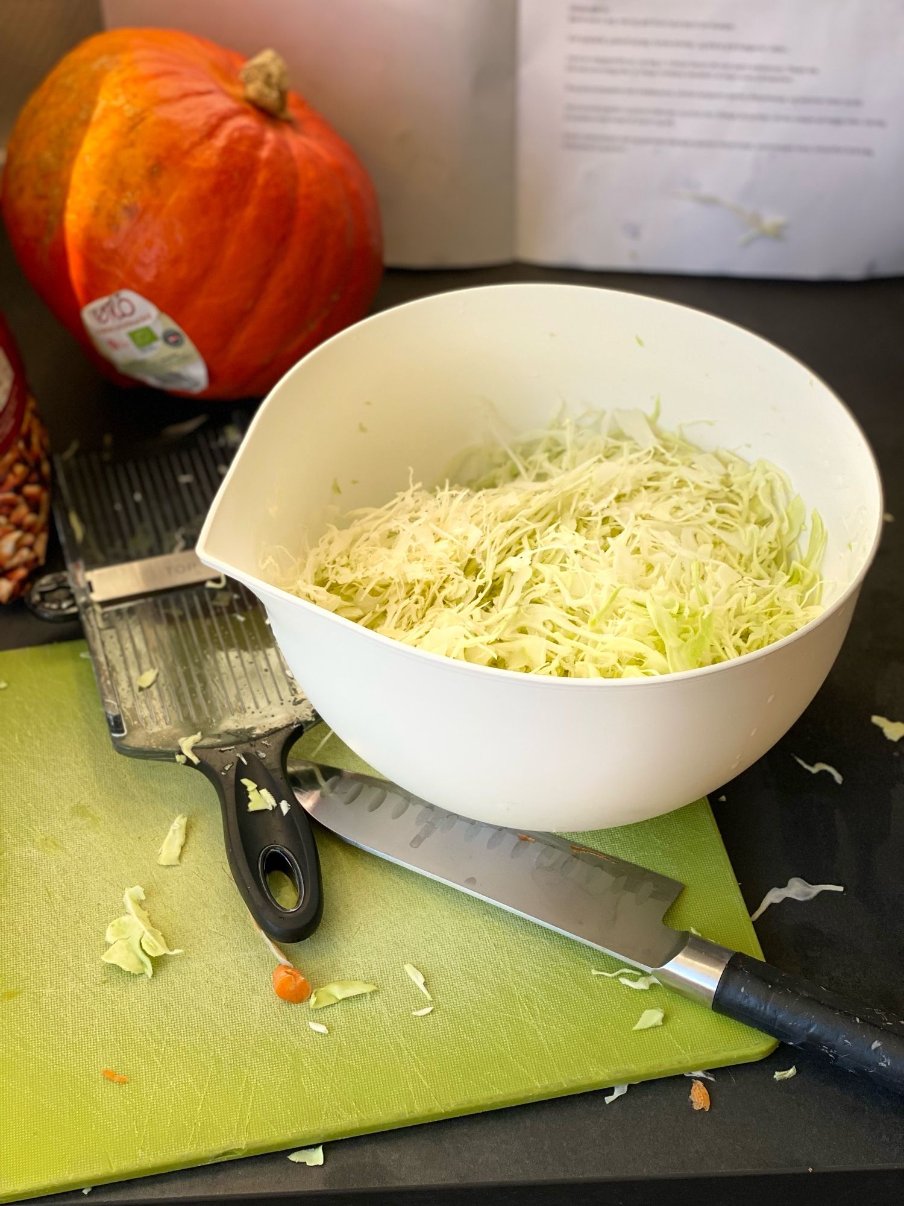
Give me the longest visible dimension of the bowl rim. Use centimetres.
approximately 22.2 cm
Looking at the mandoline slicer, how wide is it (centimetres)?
approximately 7.7 cm
